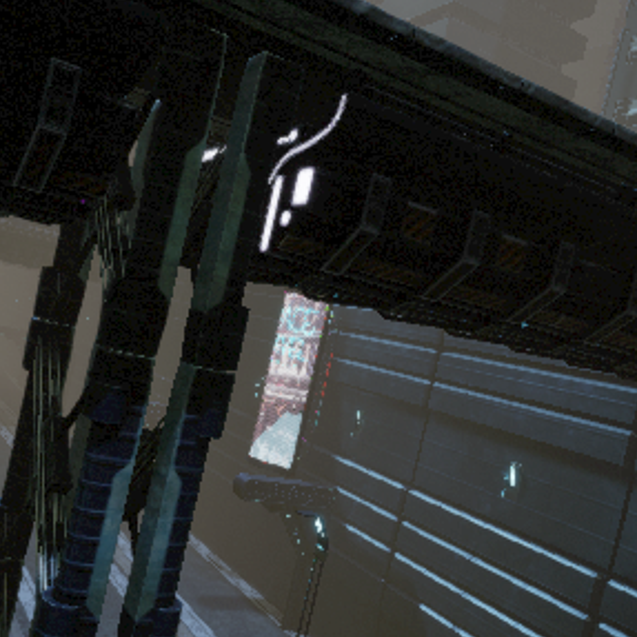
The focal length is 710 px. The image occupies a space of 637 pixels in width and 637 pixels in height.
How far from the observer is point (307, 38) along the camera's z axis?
6403mm

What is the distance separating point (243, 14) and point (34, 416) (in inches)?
189

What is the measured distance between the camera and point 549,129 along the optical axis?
7806 millimetres

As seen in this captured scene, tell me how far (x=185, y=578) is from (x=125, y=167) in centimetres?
2162

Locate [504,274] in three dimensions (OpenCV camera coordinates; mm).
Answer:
(1966, -487, 8654)

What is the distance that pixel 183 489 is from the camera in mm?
6637

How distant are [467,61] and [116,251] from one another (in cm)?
350

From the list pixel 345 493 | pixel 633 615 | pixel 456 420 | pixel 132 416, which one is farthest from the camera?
pixel 345 493

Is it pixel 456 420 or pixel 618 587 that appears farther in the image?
pixel 456 420

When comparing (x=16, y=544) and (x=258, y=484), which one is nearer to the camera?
(x=16, y=544)

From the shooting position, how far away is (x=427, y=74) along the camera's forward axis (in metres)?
6.81

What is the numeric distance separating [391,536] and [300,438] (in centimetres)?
502

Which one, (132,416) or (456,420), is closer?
(132,416)

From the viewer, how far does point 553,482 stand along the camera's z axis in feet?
60.6

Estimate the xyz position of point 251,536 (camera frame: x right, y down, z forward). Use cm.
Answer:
(-278, 847, 2753)

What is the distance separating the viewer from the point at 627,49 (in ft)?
120

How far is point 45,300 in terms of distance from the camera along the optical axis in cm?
814

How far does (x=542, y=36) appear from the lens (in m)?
51.2

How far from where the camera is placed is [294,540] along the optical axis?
76.7 feet

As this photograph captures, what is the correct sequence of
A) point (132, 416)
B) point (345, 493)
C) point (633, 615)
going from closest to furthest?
point (132, 416), point (633, 615), point (345, 493)

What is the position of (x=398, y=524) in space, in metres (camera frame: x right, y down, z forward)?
(2.09, 6.09, 21.79)

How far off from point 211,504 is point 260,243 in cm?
2502

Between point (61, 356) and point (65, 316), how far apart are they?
0.50 meters
